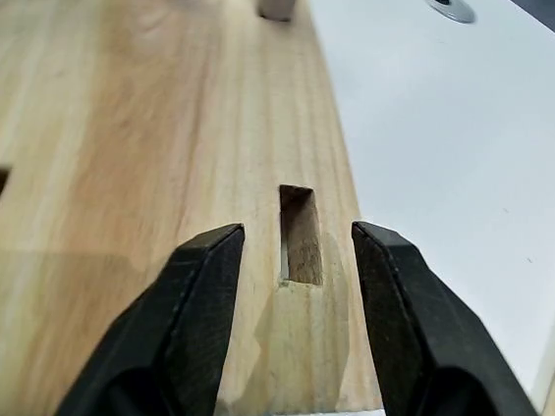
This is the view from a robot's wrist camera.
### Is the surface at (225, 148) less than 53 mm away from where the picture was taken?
nope

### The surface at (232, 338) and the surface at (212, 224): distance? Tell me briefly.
The straight-line distance between the surface at (232, 338) and the surface at (212, 224) is 40 mm.

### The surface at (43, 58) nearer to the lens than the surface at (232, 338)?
nope

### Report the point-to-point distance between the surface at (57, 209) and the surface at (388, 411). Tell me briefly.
The surface at (388, 411) lies at a distance from the surface at (57, 209) of about 116 mm.

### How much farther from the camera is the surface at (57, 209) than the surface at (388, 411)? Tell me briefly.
The extra depth of the surface at (57, 209) over the surface at (388, 411) is 35 mm.

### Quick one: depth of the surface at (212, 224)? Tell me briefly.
Along the camera's viewing axis, the surface at (212, 224) is 110 mm out.

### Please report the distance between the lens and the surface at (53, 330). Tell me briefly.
From where the picture was taken, the surface at (53, 330) is about 87 mm away.

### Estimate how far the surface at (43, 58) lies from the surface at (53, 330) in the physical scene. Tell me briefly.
The distance separating the surface at (53, 330) and the surface at (43, 58) is roughly 115 mm.

